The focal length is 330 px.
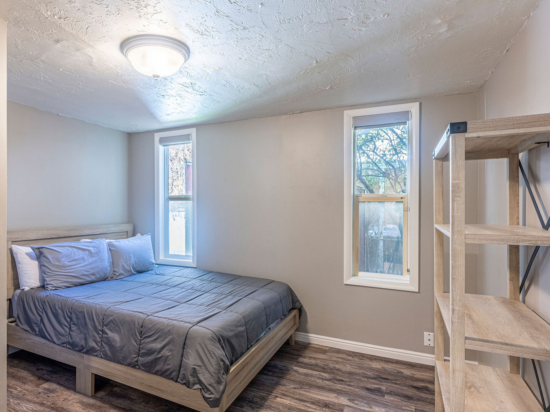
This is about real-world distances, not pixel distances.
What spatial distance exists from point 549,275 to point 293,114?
2.52 metres

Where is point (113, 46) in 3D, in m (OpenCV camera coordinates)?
(-1.00, -0.98, 1.91)

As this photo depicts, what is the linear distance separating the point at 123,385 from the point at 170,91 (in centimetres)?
246

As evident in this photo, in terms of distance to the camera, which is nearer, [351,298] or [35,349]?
[35,349]

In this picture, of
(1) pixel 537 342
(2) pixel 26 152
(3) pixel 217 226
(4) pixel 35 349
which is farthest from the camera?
(3) pixel 217 226

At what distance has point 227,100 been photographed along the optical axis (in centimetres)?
303

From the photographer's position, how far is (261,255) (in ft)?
11.9

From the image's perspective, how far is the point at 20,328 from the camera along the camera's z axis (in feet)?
8.07

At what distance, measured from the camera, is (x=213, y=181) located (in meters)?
3.84

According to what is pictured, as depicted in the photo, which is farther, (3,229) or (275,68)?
(275,68)

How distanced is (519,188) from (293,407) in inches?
74.6

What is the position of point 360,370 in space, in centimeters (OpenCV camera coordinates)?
(70, 142, 294)

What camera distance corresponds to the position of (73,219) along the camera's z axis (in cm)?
342

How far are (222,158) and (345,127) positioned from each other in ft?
4.47

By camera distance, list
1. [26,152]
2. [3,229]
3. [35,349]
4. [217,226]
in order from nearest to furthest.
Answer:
[3,229] < [35,349] < [26,152] < [217,226]

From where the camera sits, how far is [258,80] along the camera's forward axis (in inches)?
103

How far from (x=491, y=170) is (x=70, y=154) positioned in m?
3.91

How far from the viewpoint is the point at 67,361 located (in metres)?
2.28

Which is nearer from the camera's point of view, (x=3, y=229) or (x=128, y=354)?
(x=3, y=229)

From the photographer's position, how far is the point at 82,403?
6.94 ft

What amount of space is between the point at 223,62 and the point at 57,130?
2.23m

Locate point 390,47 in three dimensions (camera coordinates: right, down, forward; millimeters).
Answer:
(671, -964, 2199)

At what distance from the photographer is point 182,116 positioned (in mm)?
3526
